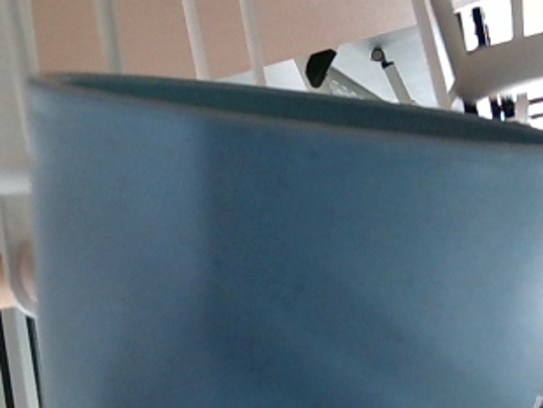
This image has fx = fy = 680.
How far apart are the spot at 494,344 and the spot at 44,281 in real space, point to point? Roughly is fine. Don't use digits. two inches
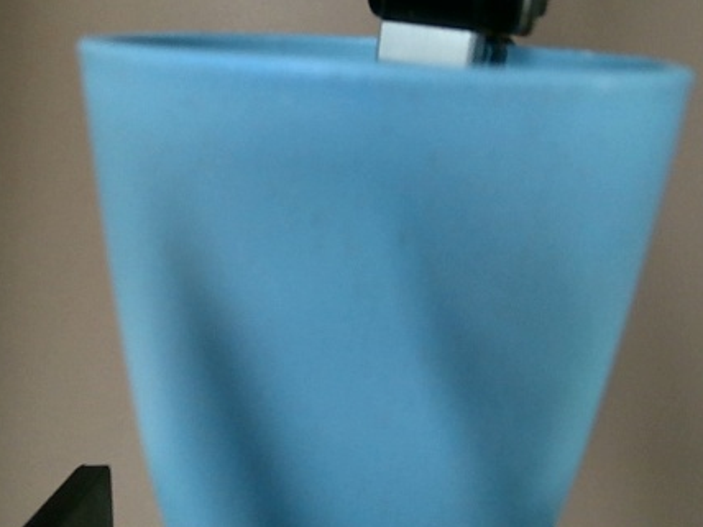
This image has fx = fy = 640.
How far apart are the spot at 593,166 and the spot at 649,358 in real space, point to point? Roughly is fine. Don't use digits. seventeen inches
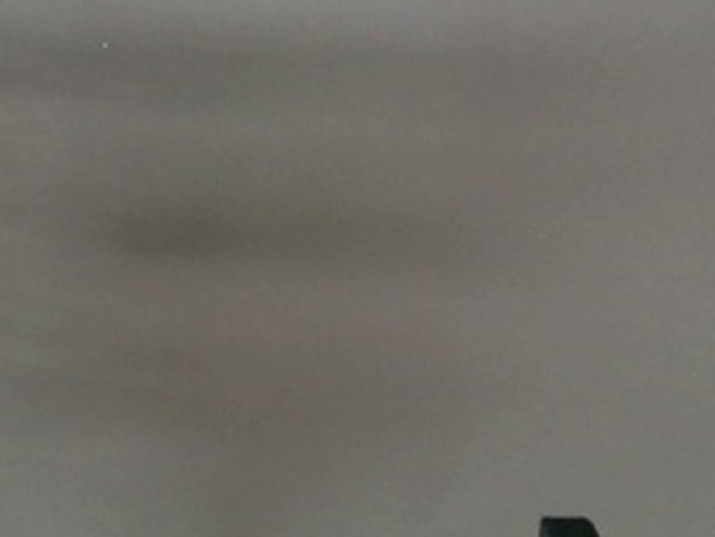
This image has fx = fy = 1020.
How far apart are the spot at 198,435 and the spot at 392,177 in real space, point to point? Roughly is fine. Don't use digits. eight inches
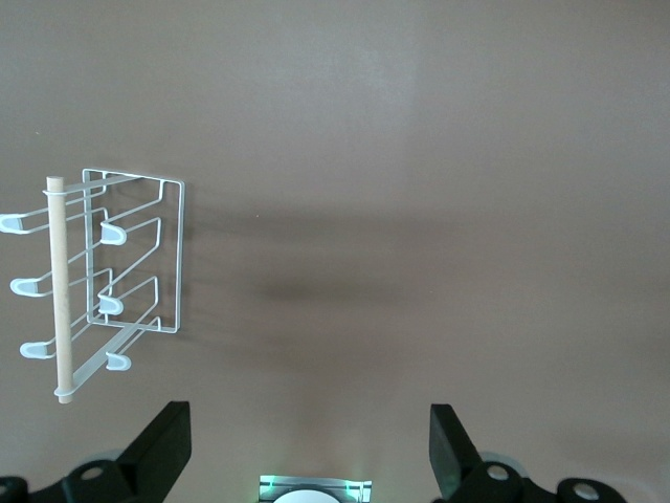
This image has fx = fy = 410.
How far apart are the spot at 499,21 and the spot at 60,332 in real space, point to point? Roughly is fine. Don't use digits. twenty-five inches
